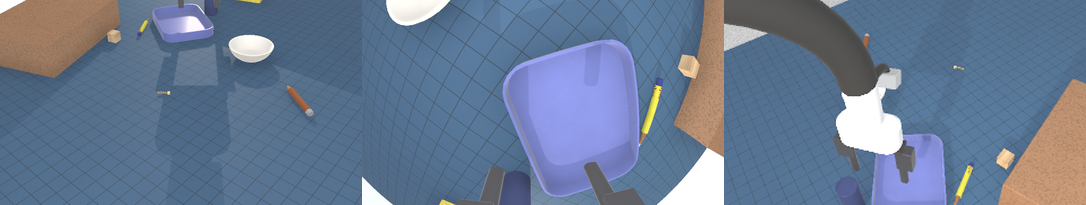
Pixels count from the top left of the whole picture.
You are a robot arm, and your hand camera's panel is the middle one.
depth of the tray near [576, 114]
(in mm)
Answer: 146 mm.
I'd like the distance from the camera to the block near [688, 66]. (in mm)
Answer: 126 mm.
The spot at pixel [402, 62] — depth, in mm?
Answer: 116 mm.
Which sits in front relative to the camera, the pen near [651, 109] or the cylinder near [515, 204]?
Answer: The cylinder.
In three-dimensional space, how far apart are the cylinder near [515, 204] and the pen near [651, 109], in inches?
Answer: 6.7 in.
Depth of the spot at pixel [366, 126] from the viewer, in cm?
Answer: 13.1 cm.
